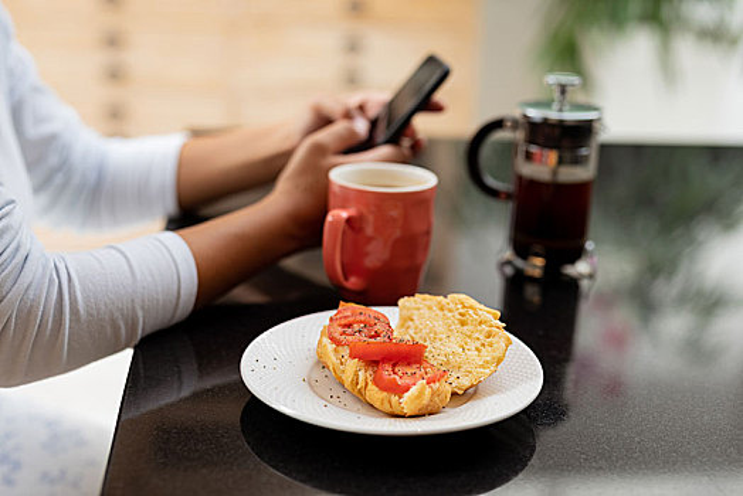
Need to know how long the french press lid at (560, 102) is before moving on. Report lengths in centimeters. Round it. Around 7 centimeters
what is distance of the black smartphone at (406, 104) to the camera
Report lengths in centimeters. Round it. Around 121 centimeters
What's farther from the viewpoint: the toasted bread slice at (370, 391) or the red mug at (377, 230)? The red mug
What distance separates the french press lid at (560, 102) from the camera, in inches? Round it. Around 44 inches
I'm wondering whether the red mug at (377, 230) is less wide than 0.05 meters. No
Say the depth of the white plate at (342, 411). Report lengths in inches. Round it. Around 34 inches
